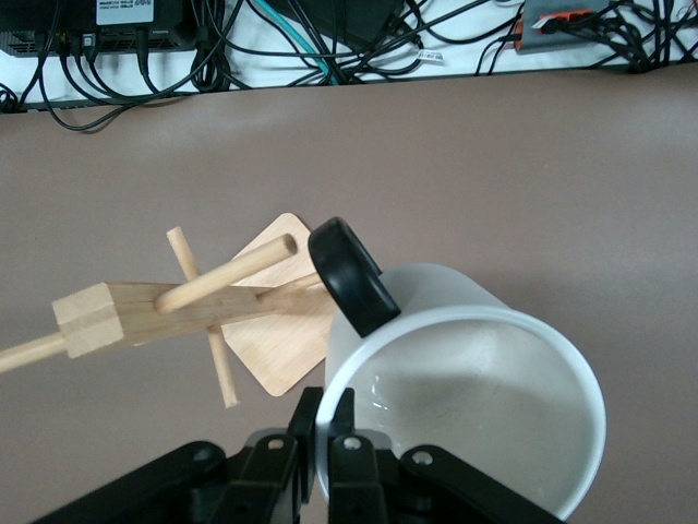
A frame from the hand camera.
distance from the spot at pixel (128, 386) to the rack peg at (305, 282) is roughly 26.0 centimeters
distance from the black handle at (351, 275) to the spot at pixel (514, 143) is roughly 44.0 centimeters
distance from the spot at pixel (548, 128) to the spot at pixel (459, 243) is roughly 17.1 centimeters
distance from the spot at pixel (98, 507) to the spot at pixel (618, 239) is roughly 53.4 centimeters
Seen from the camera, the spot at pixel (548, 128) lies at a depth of 49.0 centimeters.
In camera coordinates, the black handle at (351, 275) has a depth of 12.3 centimeters.
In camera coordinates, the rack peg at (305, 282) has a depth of 46.3 centimeters.
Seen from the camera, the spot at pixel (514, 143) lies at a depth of 49.2 centimeters.
